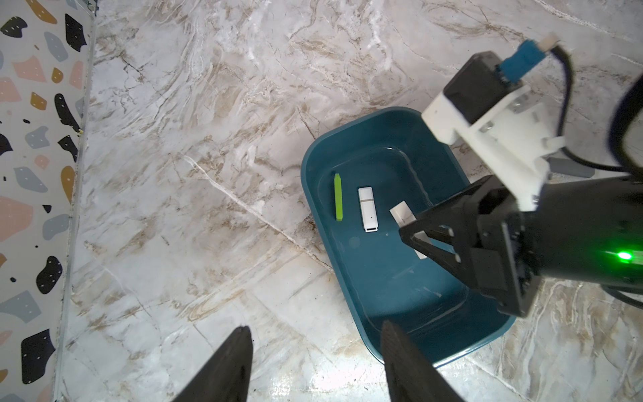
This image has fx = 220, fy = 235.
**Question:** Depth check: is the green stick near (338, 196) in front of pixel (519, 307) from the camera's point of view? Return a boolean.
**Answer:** false

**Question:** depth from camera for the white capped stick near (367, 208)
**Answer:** 29.1cm

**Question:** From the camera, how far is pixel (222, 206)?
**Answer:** 30.6cm

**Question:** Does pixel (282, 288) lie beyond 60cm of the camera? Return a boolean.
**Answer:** false

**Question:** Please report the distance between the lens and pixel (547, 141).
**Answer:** 13.8cm

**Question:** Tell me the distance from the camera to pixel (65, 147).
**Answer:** 33.4cm

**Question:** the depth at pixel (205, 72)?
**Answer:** 35.3cm

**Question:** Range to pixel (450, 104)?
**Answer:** 14.7cm

